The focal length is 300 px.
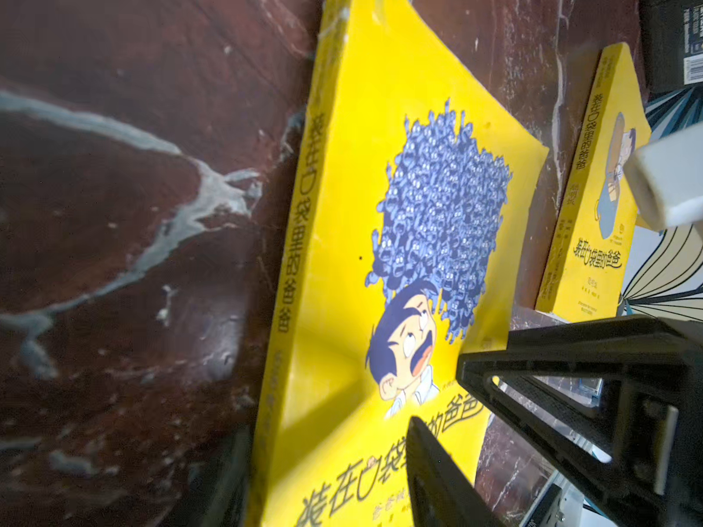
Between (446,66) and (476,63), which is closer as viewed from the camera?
(446,66)

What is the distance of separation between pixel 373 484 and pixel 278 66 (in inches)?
5.69

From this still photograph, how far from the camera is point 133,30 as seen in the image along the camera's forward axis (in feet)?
0.20

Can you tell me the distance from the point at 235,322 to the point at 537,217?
22.5 cm

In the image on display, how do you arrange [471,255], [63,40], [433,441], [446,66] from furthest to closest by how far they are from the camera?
[471,255], [446,66], [433,441], [63,40]

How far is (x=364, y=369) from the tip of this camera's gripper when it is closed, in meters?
0.02

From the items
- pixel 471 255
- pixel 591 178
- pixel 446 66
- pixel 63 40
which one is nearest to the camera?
pixel 63 40

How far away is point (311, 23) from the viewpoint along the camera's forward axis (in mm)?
87

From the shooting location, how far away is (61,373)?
0.201ft

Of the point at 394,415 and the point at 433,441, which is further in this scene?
the point at 394,415

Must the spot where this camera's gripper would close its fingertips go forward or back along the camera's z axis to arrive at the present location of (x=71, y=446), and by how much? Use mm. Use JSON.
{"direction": "back", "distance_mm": 30}

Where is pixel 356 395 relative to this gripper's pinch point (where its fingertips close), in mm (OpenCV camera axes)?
(9, -6, 10)

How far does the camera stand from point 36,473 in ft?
0.20

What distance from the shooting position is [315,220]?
8.3 centimetres

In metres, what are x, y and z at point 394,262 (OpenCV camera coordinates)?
(0.015, 0.000, 0.108)

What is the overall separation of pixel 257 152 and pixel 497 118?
4.49 inches

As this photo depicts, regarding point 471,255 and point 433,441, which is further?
point 471,255

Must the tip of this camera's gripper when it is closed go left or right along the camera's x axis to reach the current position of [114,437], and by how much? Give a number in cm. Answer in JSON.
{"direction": "left", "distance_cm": 5.3}

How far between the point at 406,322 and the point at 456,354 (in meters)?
0.05

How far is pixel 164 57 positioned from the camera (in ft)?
0.21

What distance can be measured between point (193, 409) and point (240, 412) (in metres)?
0.01

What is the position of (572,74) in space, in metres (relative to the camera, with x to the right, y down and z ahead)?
(0.158, -0.127, 0.225)

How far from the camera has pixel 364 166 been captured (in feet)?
0.30

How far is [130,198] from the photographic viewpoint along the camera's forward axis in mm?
65

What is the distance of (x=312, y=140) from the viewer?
85 mm

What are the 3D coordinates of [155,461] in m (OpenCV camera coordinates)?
(-0.055, 0.052, 0.078)
